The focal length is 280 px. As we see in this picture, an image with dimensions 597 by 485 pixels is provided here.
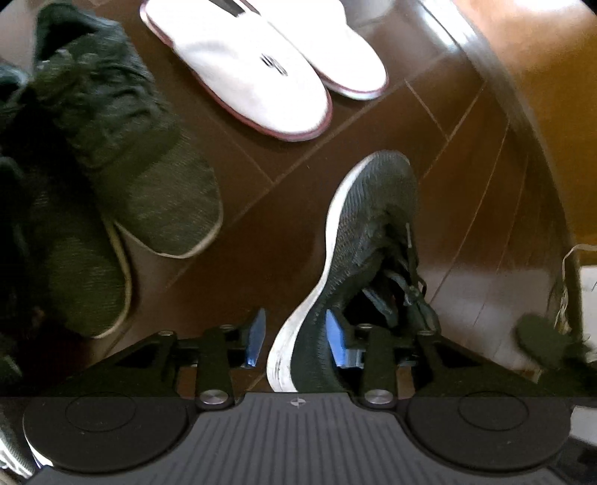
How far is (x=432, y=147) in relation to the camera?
0.34m

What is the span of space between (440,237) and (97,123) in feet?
1.25

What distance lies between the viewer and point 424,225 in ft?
1.06

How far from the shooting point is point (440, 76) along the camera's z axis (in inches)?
14.51

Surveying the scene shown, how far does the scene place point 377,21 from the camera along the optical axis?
0.32m

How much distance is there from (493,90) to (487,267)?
1.530 feet

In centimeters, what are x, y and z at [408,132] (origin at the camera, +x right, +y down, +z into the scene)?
(13.8, -15.0, 31.5)

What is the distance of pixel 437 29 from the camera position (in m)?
0.40

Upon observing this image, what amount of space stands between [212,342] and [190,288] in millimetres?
135

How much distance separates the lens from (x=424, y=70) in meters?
0.35

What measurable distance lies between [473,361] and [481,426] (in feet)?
0.10

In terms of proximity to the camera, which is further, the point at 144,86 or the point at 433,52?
the point at 433,52

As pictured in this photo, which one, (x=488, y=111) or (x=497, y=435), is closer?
(x=497, y=435)

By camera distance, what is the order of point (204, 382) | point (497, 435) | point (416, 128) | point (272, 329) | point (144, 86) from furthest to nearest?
1. point (416, 128)
2. point (272, 329)
3. point (144, 86)
4. point (204, 382)
5. point (497, 435)

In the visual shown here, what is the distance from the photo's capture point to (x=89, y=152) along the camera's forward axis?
0.14 m

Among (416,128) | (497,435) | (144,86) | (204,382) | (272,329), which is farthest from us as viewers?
(416,128)

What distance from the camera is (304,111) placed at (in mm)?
236

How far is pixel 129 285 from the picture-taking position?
0.18 m

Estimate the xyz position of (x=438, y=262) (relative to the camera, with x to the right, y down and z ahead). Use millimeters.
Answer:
(181, 15, 334)

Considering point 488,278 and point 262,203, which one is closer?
point 262,203

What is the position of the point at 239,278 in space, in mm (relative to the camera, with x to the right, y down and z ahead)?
(-49, 23, 227)

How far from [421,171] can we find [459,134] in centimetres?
14.4

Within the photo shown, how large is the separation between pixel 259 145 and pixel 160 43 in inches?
6.37
